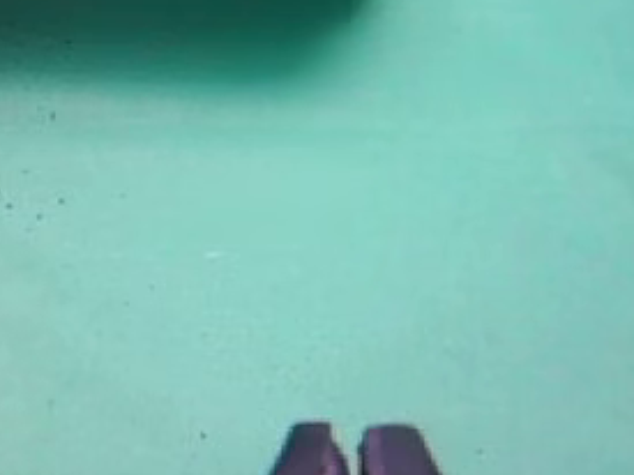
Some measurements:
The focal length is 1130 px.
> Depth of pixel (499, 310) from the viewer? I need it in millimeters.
328 millimeters.
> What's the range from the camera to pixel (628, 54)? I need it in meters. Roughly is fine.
0.43 meters.
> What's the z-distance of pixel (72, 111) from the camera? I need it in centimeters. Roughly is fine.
40 centimeters.
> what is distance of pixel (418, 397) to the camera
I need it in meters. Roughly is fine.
0.30 meters.
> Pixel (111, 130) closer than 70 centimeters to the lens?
Yes.
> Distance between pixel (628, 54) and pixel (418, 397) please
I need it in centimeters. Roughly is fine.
19 centimeters.
